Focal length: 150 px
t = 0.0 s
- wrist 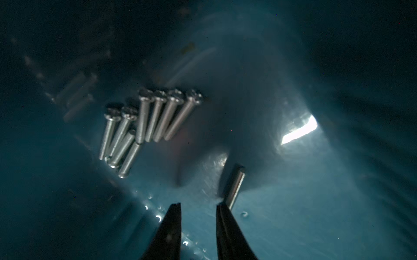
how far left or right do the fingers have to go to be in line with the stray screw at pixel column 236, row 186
2.2cm right.
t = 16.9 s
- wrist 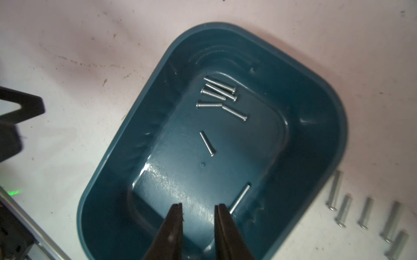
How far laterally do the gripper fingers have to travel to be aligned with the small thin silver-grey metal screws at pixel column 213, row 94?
Probably 1.1cm right.
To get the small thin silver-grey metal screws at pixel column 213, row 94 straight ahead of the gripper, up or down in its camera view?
Up.
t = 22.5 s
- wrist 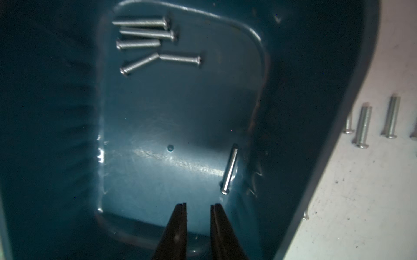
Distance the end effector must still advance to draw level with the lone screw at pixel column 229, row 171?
Approximately 4.7cm.
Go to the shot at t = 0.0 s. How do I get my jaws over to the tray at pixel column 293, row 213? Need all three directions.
It needs 6.1cm right, 0.5cm down and 0.4cm forward.
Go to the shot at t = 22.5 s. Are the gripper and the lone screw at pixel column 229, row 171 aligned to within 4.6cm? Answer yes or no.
Yes.
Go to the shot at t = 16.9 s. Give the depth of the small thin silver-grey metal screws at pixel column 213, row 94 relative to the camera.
18.4cm from the camera.
